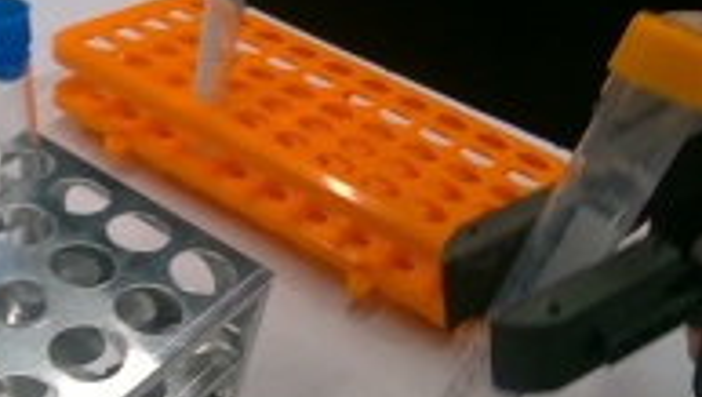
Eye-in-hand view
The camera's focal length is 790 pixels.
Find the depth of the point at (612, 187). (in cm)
16.0 cm

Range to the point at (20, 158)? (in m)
0.233 m

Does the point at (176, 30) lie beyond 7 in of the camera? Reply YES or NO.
YES

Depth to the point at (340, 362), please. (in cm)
31.7 cm

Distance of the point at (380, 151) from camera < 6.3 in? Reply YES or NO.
NO

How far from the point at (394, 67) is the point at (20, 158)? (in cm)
106.0 cm

